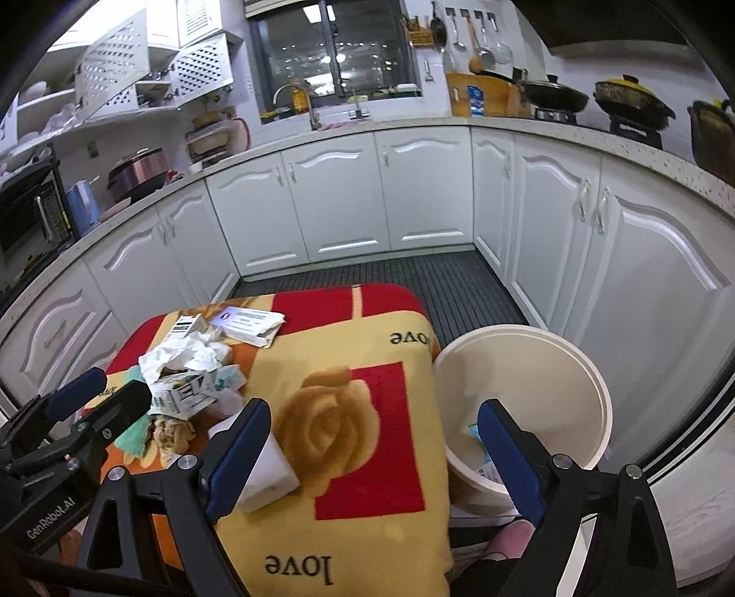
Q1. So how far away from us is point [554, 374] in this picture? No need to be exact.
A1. 382 millimeters

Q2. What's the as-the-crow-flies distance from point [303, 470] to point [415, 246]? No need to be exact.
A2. 1414 millimeters

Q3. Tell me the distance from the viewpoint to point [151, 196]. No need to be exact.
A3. 781 millimeters

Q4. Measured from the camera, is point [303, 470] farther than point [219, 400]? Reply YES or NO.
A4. NO

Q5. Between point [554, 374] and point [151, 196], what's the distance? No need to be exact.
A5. 1355 millimeters

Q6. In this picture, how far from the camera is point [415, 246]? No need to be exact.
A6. 1482 millimeters

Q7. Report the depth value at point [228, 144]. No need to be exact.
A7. 1461 millimeters

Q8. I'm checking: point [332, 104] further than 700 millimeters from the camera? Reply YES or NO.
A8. YES

